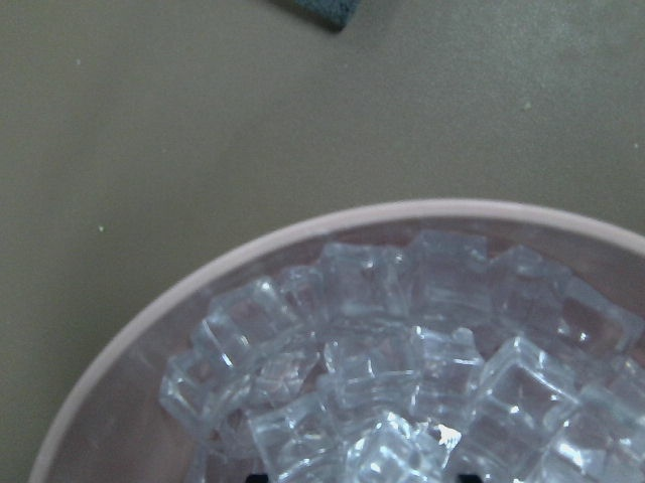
Query: Depth reading at the point at (x=387, y=296)?
Result: I'd estimate 16.2 cm.
Query: If you measured straight from the point at (x=354, y=253) to the point at (x=215, y=379) with a ruler, what would you get?
Result: Roughly 6.5 cm.
Query: How much farther off is the point at (x=226, y=159) than the point at (x=354, y=253)?
Result: That's about 2.5 cm.
Query: I'd like the distance from the camera to the point at (x=164, y=132).
Result: 19.3 cm, roughly.
Query: How long would a straight line from the point at (x=226, y=159) to the point at (x=164, y=132) be?
Result: Just about 2.8 cm.
Query: In this photo, does the point at (x=264, y=49) lie less than 10 cm from the point the shot was taken from?
Result: No.
Query: Work out how far the point at (x=215, y=379) is from the camera's viewpoint.
Result: Maybe 16.0 cm.
Query: If I'm looking through this camera, how far away is the point at (x=111, y=449)?
Result: It's 15.4 cm away.
